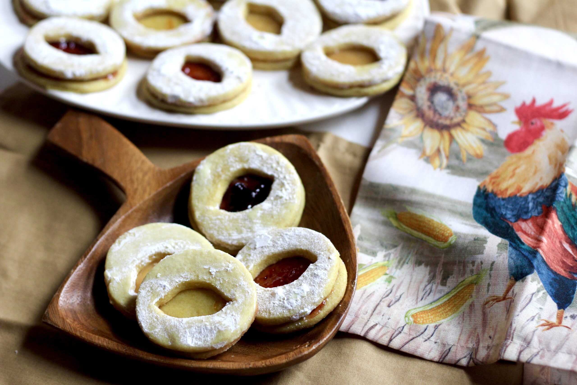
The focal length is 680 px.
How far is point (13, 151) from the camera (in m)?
0.44
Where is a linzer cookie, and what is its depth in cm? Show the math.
Pixel: (203, 326)
Opposite edges: (136, 316), (255, 289)
Apparent span = √((255 − 136)² + (316 − 289)²) = 122 px
True span ≈ 5.8 cm
Distance = focal length × true span ÷ apparent span = 680 × 5.8 ÷ 122 = 32.3 cm
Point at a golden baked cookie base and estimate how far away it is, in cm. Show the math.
Pixel: (191, 109)
Opposite edges: (139, 96), (241, 101)
Apparent span = √((241 − 139)² + (101 − 96)²) = 102 px
True span ≈ 6.7 cm
Distance = focal length × true span ÷ apparent span = 680 × 6.7 ÷ 102 = 44.7 cm
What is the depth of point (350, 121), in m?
0.45
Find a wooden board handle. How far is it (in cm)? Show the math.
Pixel: (106, 152)
Opposite edges: (60, 120), (157, 188)
Apparent span = √((157 − 60)² + (188 − 120)²) = 118 px
True span ≈ 7.2 cm
Distance = focal length × true span ÷ apparent span = 680 × 7.2 ÷ 118 = 41.5 cm
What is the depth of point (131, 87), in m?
0.45
